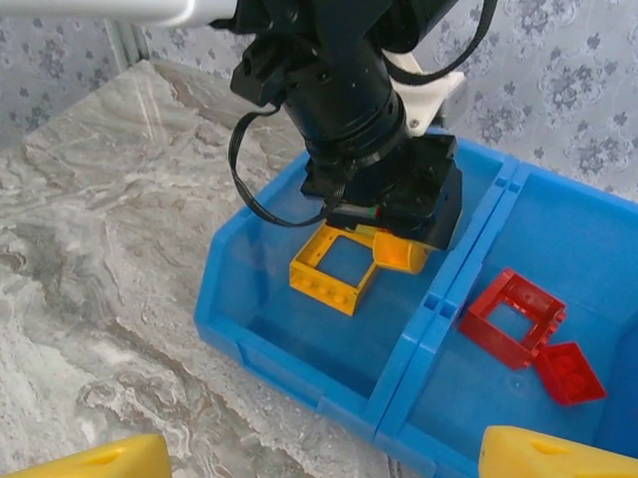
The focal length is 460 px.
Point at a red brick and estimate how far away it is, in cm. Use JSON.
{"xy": [567, 372], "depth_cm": 35.3}
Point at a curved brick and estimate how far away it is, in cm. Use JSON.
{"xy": [403, 250], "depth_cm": 33.4}
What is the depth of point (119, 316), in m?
0.40
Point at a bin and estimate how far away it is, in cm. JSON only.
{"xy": [296, 372], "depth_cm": 31.1}
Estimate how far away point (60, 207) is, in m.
0.48
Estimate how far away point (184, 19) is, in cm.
13.7
